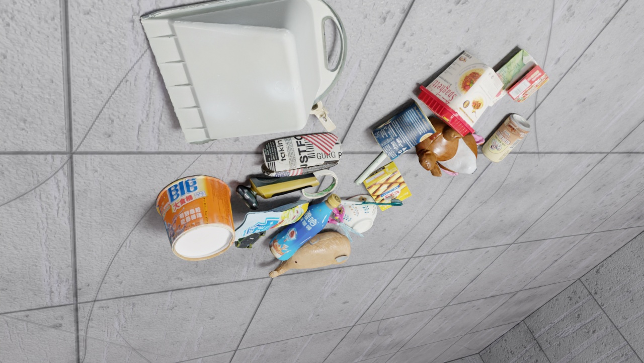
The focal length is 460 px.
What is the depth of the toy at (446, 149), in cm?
103.5
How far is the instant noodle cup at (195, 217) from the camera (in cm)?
91.3
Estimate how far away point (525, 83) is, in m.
0.95
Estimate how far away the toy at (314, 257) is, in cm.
121.3
